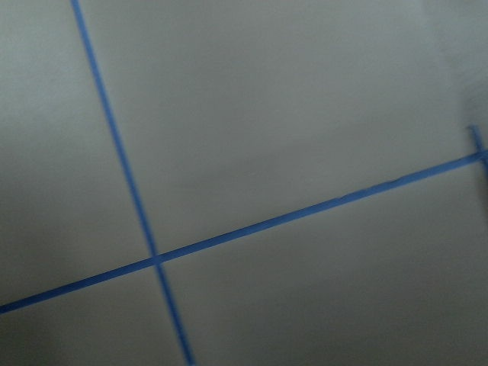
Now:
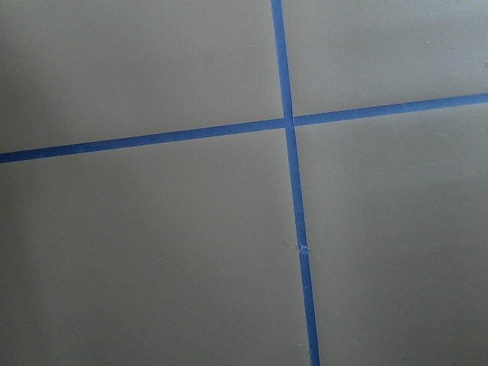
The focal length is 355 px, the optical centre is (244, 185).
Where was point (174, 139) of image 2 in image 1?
[70, 291]
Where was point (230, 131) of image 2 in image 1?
[111, 276]
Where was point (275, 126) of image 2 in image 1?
[146, 265]
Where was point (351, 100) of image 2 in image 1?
[203, 233]
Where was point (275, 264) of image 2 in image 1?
out of view
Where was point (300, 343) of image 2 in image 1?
out of view
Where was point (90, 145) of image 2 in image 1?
[8, 306]
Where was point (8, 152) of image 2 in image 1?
out of view
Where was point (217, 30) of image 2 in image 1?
[89, 199]
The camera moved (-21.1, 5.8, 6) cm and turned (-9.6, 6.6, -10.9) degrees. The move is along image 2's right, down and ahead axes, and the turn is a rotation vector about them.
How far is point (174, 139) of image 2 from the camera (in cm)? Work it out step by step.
In image 1: (70, 291)
Lens distortion: small
With the camera's turn undone = (70, 291) rotated by (9.6, -6.6, 10.9) degrees = (10, 194)
Disparity in x = 10 − 174 = -164 px
Pixels from centre = 10 − 244 = -234 px
Depth = (focal length × move right − pixels from centre × move ahead) ÷ disparity = (355 × (-21.1) − (-234) × 6) ÷ (-164) = (-7490.5 − (-1404)) ÷ (-164) = -6086.5 ÷ (-164) = 37.1 cm
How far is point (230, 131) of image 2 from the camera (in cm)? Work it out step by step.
In image 1: (111, 276)
Lens distortion: small
With the camera's turn undone = (111, 276) rotated by (9.6, -6.6, 10.9) degrees = (56, 187)
Disparity in x = 56 − 230 = -174 px
Pixels from centre = 56 − 244 = -188 px
Depth = (focal length × move right − pixels from centre × move ahead) ÷ disparity = (355 × (-21.1) − (-188) × 6) ÷ (-174) = (-7490.5 − (-1128)) ÷ (-174) = -6362.5 ÷ (-174) = 36.6 cm
